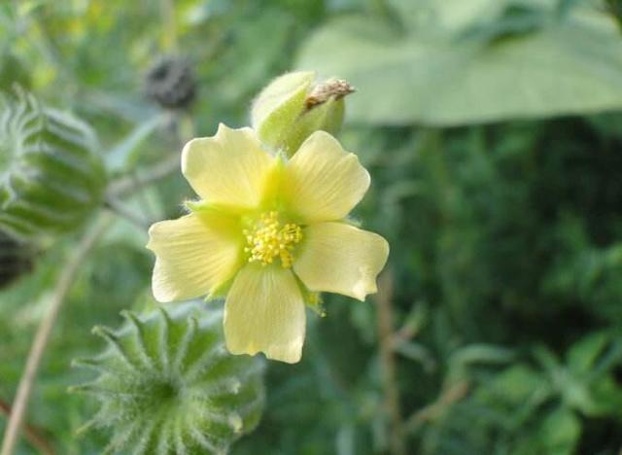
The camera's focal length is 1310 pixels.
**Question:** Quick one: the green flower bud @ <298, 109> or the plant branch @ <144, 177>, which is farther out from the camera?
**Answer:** The plant branch.

